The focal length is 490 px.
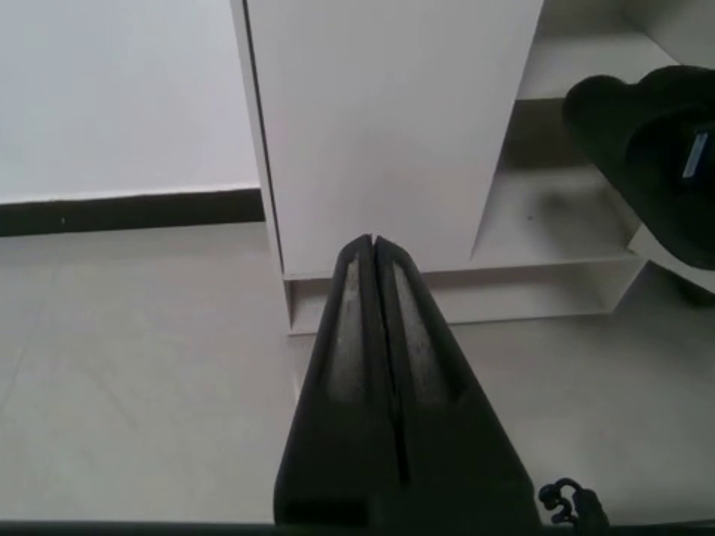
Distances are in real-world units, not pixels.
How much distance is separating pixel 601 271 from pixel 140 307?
65.3 centimetres

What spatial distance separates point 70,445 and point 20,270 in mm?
304

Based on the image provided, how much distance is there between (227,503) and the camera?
0.52 metres

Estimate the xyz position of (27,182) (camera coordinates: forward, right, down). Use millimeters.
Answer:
(672, -482, -125)

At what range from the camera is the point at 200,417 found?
57.8cm

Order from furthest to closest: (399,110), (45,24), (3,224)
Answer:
1. (3,224)
2. (45,24)
3. (399,110)

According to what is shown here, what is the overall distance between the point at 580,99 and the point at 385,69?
166mm

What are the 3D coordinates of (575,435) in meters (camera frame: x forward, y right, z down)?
(0.597, 0.263, 0.204)

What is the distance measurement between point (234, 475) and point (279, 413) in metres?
0.09

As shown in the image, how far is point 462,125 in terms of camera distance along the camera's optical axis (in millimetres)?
440

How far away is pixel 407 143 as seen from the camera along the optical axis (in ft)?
1.46

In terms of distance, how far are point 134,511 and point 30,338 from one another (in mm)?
293

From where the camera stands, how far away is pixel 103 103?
61.3cm

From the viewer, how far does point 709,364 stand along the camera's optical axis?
0.67 meters

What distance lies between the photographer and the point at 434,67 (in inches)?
15.58

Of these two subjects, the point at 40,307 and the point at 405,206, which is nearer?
the point at 405,206

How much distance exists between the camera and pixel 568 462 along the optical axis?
0.57 metres

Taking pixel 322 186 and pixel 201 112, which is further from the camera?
pixel 201 112

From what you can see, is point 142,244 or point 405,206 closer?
point 405,206

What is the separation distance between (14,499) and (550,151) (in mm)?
807

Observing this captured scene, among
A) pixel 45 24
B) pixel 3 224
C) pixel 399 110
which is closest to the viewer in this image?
pixel 399 110

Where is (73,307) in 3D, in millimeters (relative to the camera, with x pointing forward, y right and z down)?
(660, -406, 56)

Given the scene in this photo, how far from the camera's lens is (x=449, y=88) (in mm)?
412
